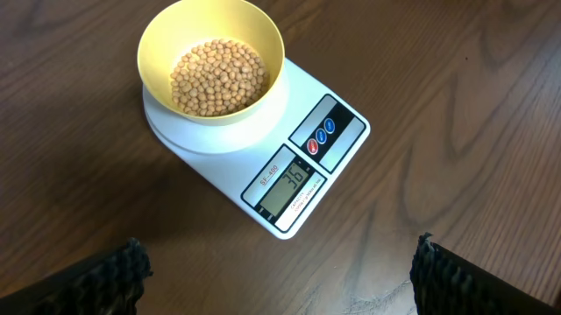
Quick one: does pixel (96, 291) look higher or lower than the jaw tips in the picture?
lower
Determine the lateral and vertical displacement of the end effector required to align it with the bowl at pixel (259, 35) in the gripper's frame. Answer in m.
0.02 metres to the left; 0.06 metres up
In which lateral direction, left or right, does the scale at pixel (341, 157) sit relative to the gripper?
right
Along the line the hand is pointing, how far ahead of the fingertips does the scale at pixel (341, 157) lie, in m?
around 0.19 metres
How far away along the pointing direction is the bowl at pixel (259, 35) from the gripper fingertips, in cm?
around 22 centimetres
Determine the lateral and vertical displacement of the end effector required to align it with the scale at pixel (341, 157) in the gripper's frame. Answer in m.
0.06 metres to the right; 0.05 metres down
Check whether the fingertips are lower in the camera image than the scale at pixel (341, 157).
yes
